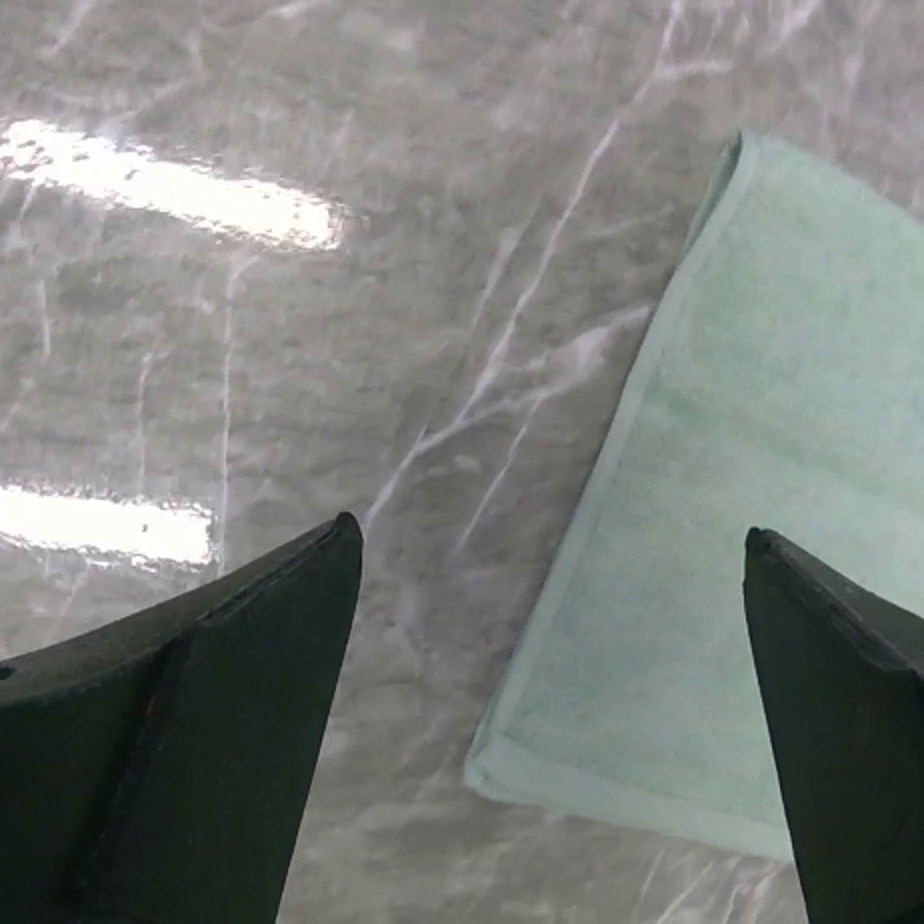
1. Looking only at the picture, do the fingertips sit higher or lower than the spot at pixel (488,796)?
Higher.
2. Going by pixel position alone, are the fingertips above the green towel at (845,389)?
No.
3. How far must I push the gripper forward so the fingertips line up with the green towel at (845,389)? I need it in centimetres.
~12.7 centimetres.
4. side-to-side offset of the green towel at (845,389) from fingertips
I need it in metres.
Right: 0.105 metres.
